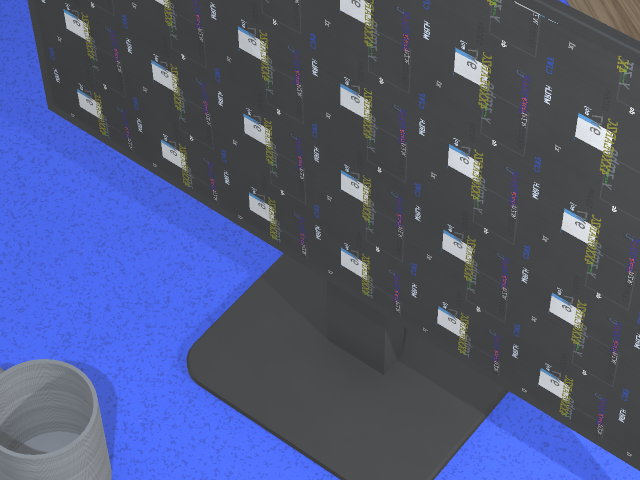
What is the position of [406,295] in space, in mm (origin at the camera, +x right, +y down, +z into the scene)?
(61, 39, 1288)

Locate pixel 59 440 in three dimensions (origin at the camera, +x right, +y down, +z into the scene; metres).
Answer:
(-0.198, 0.152, 1.381)

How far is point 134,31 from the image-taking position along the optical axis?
129.1 cm

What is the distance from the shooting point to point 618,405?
120.5cm

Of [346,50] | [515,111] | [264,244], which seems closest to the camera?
[515,111]

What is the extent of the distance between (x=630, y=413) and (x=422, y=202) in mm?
196

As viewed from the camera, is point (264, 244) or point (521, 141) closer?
point (521, 141)

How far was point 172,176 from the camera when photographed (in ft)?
4.578

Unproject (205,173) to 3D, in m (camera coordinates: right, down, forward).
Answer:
(-0.085, -0.050, 1.359)

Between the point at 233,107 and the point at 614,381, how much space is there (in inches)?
12.75

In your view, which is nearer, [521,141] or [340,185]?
[521,141]

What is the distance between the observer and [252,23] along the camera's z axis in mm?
1188

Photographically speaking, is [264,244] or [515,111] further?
[264,244]

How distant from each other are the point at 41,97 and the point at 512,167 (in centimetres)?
62.1

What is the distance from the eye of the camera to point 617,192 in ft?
3.476

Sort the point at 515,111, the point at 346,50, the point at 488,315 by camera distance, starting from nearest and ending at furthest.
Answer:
the point at 515,111, the point at 346,50, the point at 488,315

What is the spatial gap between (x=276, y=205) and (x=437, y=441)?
21.9 centimetres

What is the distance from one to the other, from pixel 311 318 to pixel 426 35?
0.413 metres

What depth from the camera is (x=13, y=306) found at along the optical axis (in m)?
1.465

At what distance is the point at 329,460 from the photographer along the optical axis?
136.0 cm

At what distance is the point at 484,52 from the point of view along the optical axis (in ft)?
3.458

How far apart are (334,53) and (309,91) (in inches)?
2.09

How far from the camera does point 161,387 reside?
141.5 cm
